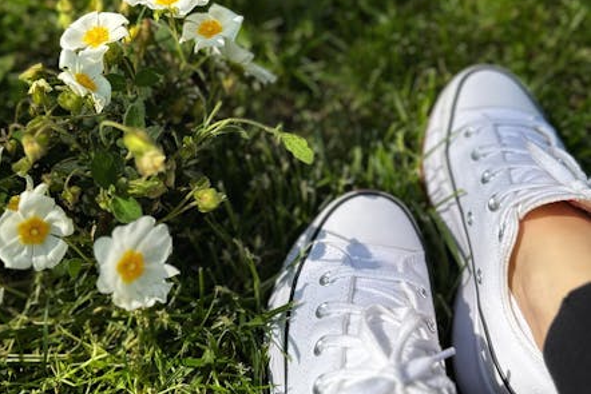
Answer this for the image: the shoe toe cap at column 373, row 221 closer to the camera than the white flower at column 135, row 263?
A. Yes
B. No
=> B
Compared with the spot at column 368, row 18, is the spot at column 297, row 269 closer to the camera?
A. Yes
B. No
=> A
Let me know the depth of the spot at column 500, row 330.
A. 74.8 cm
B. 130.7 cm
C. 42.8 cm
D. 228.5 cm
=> A
